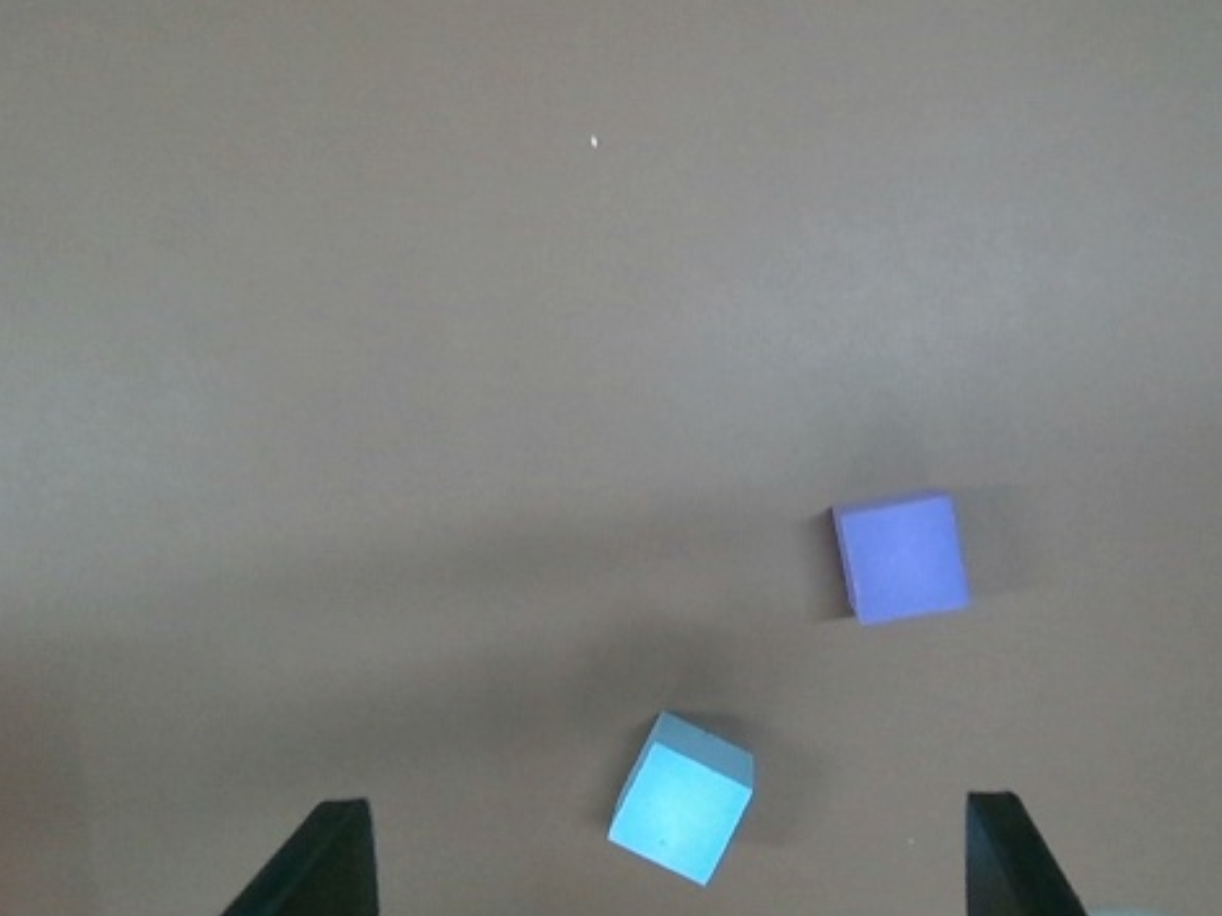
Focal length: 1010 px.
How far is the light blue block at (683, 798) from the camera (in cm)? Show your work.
Real size ≈ 6.3 cm
Edge pixels: (630, 771), (734, 824)
Apparent size = √((734 - 630)² + (824 - 771)²) = 117 px
Depth = focal length × real size / apparent size = 1010 × 6.3 / 117 = 54.4 cm
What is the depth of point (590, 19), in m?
0.58
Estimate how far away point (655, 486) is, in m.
0.59
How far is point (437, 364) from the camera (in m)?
0.59
